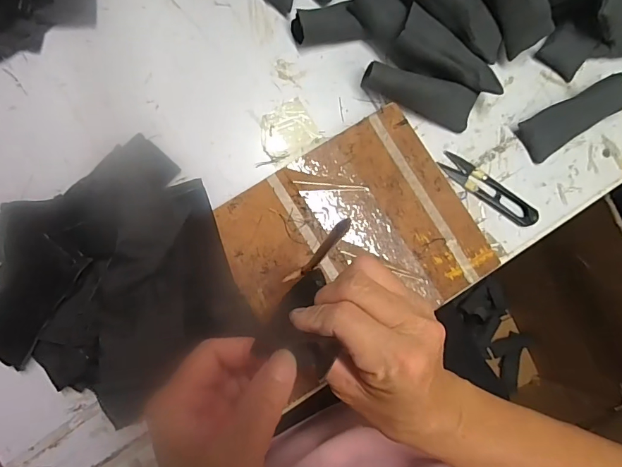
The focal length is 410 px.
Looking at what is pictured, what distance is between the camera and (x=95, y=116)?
0.372m

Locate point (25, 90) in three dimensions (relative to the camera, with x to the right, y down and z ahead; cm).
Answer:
(-26.5, -13.2, 37.2)

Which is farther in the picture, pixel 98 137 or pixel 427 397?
pixel 98 137

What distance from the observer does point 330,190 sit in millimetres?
375

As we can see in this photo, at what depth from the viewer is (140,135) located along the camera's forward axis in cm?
37.2

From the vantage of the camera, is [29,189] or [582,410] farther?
[582,410]

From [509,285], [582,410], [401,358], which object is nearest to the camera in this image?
[401,358]

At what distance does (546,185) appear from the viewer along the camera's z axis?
1.347 ft

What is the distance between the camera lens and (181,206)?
0.346 m

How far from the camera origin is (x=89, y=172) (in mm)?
364

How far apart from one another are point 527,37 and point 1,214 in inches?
19.37

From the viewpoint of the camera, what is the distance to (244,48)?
1.302 ft

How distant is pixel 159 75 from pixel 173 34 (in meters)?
0.043

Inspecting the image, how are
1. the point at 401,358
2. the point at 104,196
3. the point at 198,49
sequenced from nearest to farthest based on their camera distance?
the point at 401,358, the point at 104,196, the point at 198,49

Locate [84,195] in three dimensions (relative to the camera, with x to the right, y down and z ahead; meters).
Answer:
(-0.200, -0.034, 0.353)

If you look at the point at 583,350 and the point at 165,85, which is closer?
the point at 165,85

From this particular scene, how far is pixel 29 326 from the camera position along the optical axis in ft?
1.060

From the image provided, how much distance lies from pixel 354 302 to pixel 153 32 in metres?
0.335

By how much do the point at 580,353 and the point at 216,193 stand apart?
2.999ft

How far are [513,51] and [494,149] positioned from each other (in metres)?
0.088

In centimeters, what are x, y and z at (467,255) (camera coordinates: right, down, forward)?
(13.9, 2.1, 38.0)

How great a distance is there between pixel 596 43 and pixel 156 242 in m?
0.444

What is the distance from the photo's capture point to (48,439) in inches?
13.04
